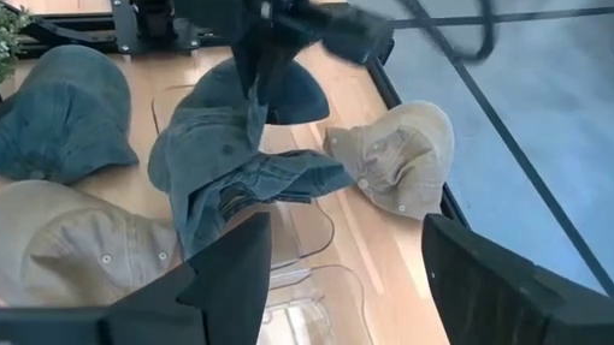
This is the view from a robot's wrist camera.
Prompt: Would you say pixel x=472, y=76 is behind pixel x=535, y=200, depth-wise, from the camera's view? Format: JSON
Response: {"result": true}

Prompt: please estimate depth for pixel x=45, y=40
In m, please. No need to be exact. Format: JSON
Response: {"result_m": 0.6}

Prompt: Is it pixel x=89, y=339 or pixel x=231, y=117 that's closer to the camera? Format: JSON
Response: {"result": "pixel x=89, y=339"}

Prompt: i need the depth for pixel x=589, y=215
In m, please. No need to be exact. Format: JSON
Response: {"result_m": 1.9}

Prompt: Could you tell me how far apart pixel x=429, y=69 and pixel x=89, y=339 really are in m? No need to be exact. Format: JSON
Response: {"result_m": 2.3}

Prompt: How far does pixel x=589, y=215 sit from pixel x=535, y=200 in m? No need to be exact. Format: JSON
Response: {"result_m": 0.3}

